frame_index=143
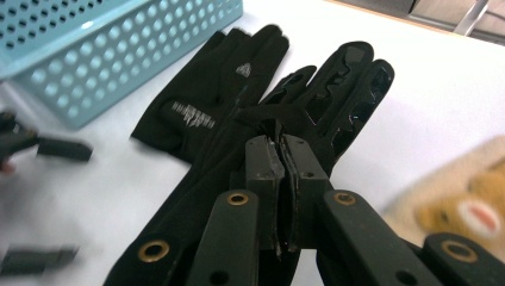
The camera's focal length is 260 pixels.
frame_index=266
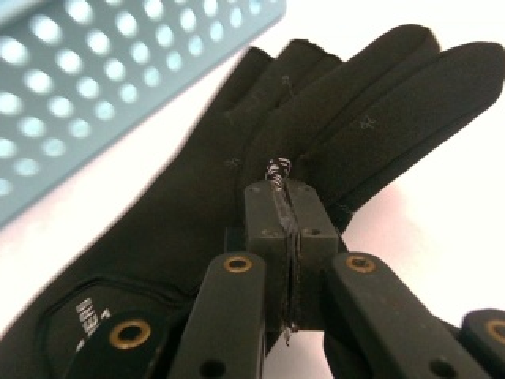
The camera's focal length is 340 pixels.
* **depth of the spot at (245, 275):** 6.7 centimeters.
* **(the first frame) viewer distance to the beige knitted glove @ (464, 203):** 16.3 centimeters.
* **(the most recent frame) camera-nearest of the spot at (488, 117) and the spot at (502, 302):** The spot at (502, 302).
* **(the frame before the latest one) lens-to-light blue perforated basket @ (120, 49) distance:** 26.0 centimeters.
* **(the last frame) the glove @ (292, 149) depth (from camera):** 13.0 centimeters.
